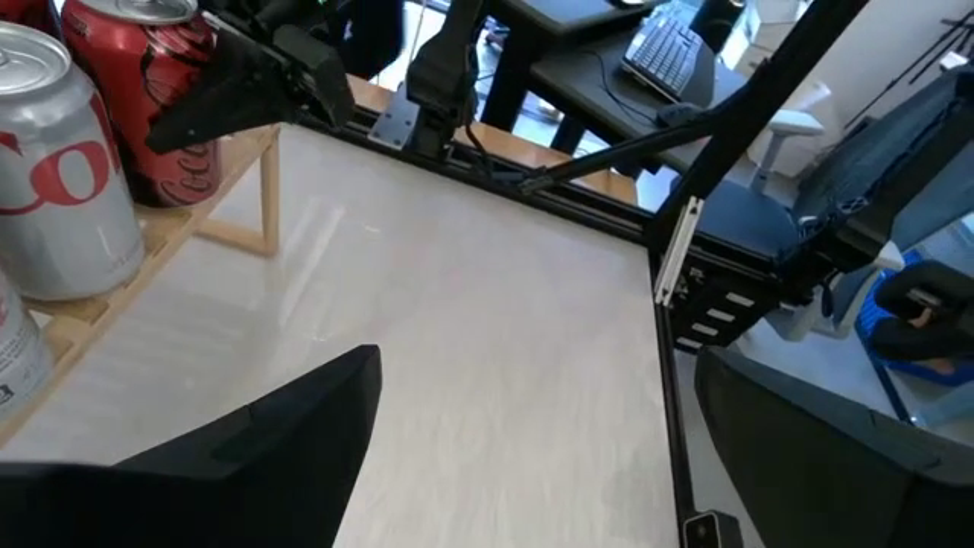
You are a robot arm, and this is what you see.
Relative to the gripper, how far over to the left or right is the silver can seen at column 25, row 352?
211 mm left.
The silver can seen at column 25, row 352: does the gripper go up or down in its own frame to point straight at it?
Down.
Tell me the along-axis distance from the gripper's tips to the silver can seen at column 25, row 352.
About 89 mm.
